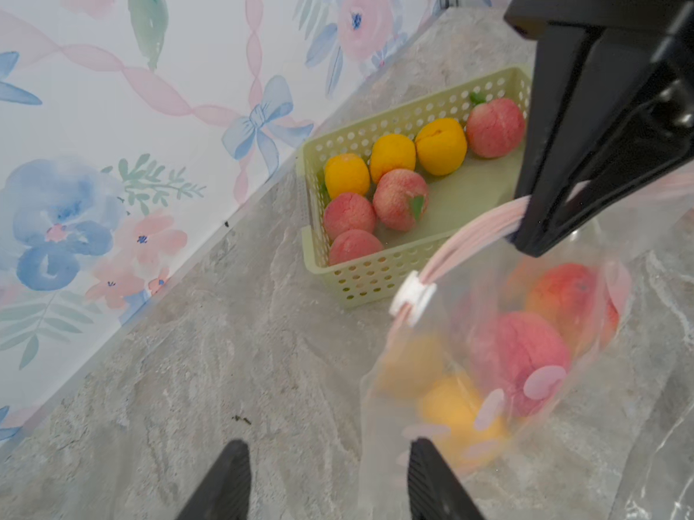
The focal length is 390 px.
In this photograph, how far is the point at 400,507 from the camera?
12.81 inches

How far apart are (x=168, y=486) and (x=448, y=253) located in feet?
1.243

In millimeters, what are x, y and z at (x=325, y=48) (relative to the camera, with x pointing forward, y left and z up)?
(633, 37, 332)

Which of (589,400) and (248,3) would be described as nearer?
(589,400)

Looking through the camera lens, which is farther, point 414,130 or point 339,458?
point 414,130

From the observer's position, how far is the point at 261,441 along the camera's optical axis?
1.262 feet

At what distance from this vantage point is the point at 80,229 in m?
0.463

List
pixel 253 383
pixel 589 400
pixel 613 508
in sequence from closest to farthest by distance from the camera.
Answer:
1. pixel 613 508
2. pixel 589 400
3. pixel 253 383

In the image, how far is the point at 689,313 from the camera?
348 millimetres

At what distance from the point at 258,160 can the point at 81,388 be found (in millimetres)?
376

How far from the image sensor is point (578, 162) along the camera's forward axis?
140 millimetres

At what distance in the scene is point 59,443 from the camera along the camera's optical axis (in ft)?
1.459

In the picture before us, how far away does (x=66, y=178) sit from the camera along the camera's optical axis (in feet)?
1.417

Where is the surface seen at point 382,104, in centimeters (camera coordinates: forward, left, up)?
(65.0, -5.8, 24.8)

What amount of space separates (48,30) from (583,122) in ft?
1.596

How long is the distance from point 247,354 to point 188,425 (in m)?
0.088

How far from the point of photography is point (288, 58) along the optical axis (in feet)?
1.933
